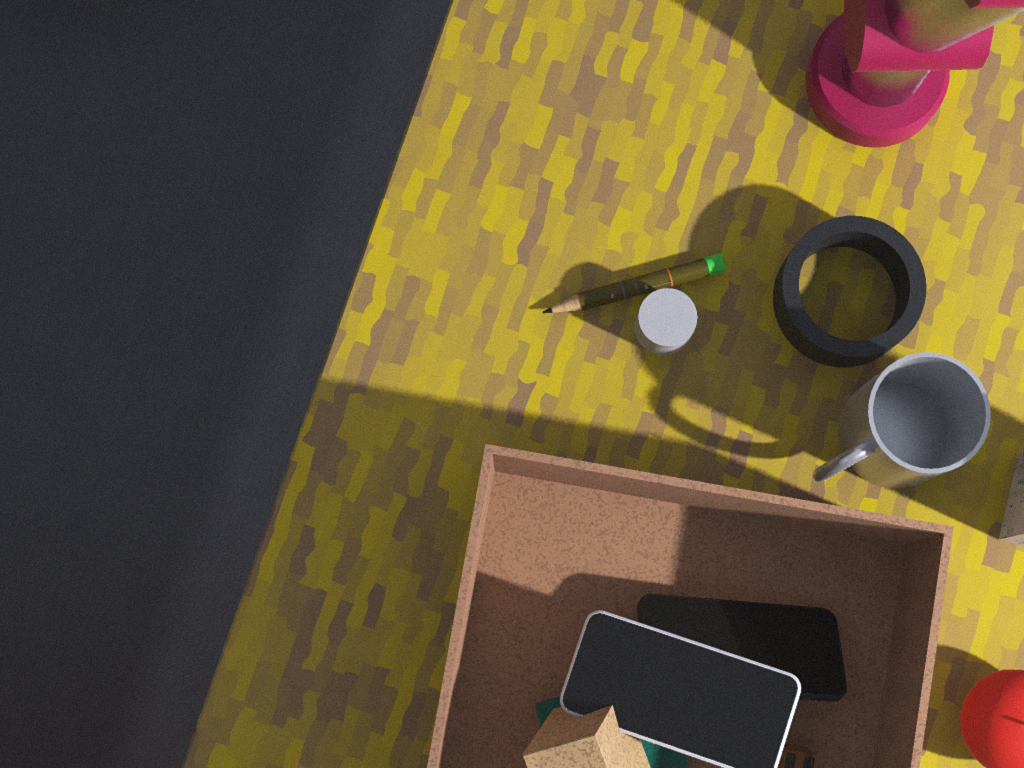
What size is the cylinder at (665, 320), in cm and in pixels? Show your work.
Actual span ≈ 4.7 cm
Edges: (650, 351), (680, 291)
Span in the image = √((680 - 650)² + (351 - 291)²) = 67 px
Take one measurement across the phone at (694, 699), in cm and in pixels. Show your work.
Actual span ≈ 14.5 cm
Edges: (573, 659), (788, 730)
Span in the image = √((788 - 573)² + (730 - 659)²) = 226 px
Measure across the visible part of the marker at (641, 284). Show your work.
Actual span ≈ 13.3 cm
Edges: (542, 312), (724, 261)
Span in the image = √((724 - 542)² + (312 - 261)²) = 189 px
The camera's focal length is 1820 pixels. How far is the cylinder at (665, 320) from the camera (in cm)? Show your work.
Depth = focal length · actual span / span in the image = 1820 · 4.7 / 67 = 127.7 cm
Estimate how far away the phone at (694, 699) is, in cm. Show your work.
Depth = focal length · actual span / span in the image = 1820 · 14.5 / 226 = 116.8 cm
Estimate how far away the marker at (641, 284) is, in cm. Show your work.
Depth = focal length · actual span / span in the image = 1820 · 13.3 / 189 = 128.1 cm
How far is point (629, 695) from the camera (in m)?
1.178
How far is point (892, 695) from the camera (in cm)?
121.5
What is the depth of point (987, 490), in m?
1.270
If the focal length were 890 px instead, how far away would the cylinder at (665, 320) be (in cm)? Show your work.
Depth = focal length · actual span / span in the image = 890 · 4.7 / 67 = 62.4 cm
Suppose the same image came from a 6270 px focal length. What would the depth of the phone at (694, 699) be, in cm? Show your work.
Depth = focal length · actual span / span in the image = 6270 · 14.5 / 226 = 402.3 cm
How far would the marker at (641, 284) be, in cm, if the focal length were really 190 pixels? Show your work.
Depth = focal length · actual span / span in the image = 190 · 13.3 / 189 = 13.4 cm
